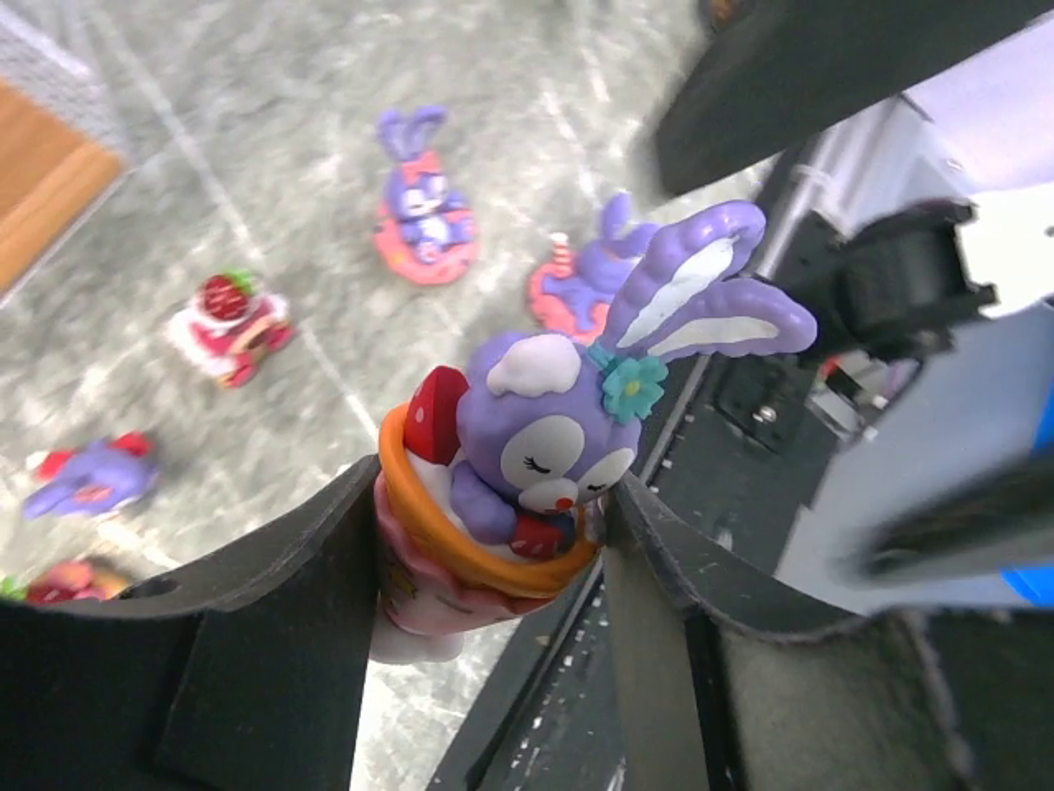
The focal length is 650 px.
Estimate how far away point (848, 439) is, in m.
0.504
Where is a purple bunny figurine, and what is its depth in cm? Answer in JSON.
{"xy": [572, 292], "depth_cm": 39.7}
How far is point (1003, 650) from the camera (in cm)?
3.2
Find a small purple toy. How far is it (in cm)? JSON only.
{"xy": [425, 229], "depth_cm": 36.8}
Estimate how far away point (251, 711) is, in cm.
7.2
